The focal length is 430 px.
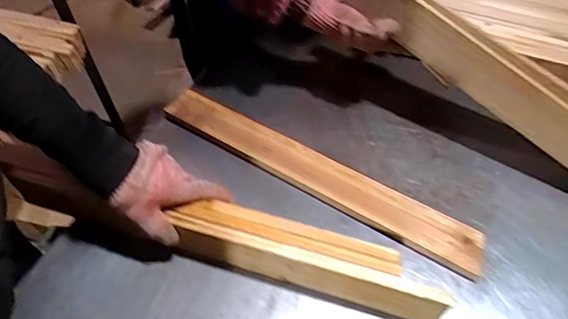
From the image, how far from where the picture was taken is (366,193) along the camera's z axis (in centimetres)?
56.3

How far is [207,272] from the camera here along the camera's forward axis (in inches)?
20.03

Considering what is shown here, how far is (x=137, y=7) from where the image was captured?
6.608ft

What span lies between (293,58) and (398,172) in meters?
0.293

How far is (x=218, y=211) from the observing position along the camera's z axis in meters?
0.495

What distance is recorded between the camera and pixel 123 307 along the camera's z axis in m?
0.484

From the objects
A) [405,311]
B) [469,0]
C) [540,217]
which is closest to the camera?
[405,311]

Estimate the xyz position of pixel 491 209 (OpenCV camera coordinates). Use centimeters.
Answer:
(26.4, 6.4, 54.6)

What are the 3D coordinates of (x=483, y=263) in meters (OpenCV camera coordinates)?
(0.236, 0.123, 0.508)

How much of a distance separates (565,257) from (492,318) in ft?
0.441

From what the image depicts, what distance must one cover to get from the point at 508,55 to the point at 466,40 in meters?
0.064

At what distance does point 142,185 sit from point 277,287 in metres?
0.191

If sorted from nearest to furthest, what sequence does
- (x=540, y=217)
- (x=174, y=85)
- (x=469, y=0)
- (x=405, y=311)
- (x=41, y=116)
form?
(x=41, y=116) → (x=405, y=311) → (x=540, y=217) → (x=469, y=0) → (x=174, y=85)

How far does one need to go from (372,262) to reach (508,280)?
177 mm

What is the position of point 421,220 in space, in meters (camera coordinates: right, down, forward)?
(0.171, 0.076, 0.534)

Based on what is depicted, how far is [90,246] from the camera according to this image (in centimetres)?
52.7

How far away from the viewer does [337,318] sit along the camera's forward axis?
478 millimetres

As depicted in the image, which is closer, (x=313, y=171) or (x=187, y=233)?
(x=187, y=233)

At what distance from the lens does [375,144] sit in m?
0.624

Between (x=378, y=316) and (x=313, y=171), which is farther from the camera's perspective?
(x=313, y=171)

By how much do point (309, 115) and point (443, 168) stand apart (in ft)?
0.683

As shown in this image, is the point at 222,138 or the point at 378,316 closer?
the point at 378,316

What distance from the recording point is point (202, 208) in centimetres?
49.5
